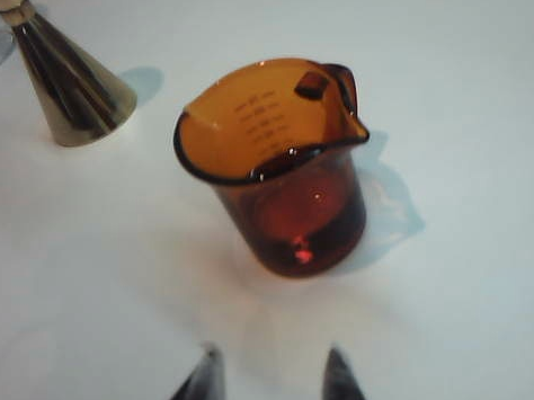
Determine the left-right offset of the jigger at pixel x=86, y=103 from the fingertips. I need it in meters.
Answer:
0.125 meters to the left
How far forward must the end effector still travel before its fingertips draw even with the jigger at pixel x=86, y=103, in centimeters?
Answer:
~19.0 centimeters
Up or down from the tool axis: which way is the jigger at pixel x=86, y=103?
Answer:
down
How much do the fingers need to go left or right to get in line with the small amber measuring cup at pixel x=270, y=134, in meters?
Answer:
0.015 meters to the left
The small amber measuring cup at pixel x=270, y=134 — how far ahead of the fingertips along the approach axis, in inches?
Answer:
~4.6 inches
